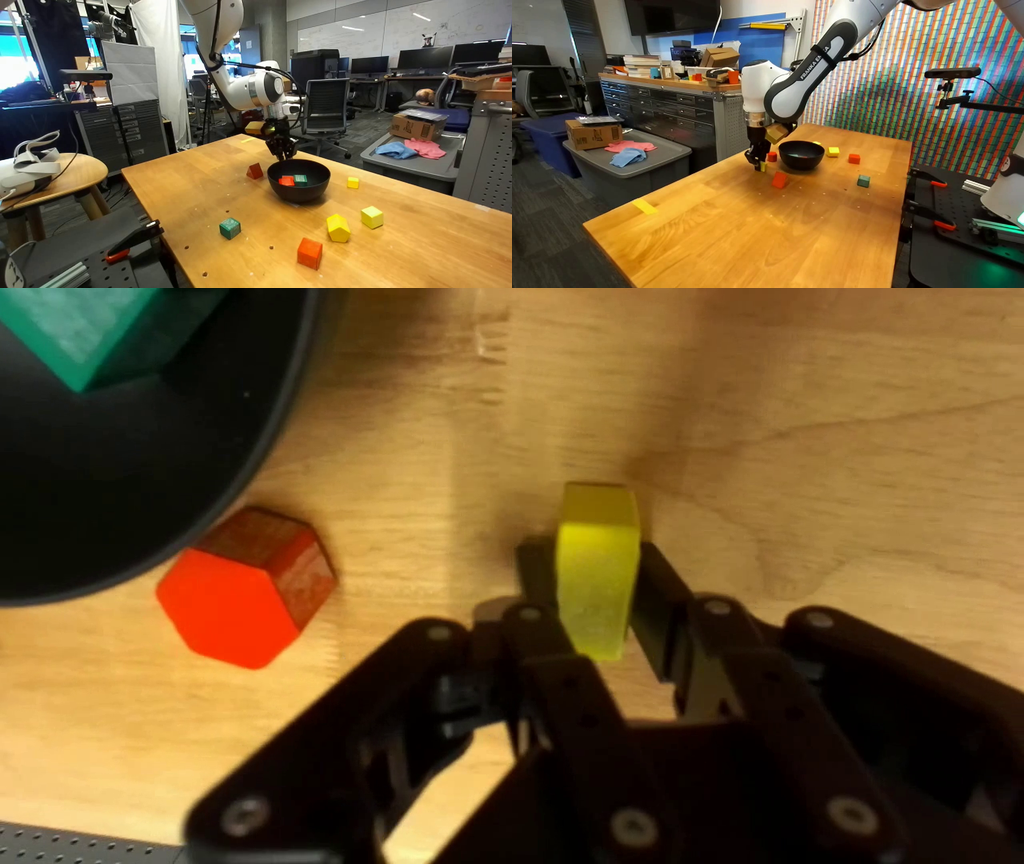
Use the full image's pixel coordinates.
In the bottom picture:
**How much distance separates the camera from the yellow block seen at [598, 567]?
(1) 0.145m
(2) 0.076m**
(1)

**How much distance separates the camera from the red hexagonal block seen at [233, 609]?
(1) 0.163m
(2) 0.094m**
(1)

**How much distance separates the camera from the black bowl seen at [292, 393]?
(1) 0.929m
(2) 0.453m
(3) 0.107m
(4) 0.220m**
(3)

**How much distance separates the camera from the spot at [963, 490]?
(1) 0.154m
(2) 0.233m**
(1)

**How much distance separates the camera from the spot at [504, 436]?
(1) 0.734m
(2) 0.165m
(3) 0.079m
(4) 0.349m**
(2)

**How much distance separates the camera from the spot at [256, 812]?
(1) 0.076m
(2) 0.191m
(3) 0.121m
(4) 0.048m**
(1)

**How far is the spot at [947, 566] from me, looking through this camera?
(1) 0.077m
(2) 0.017m
(3) 0.036m
(4) 0.163m**
(4)

**Tell me if the spot at [616, 335] is beyond 0.3m from the camera.
(1) Yes
(2) No**
(2)

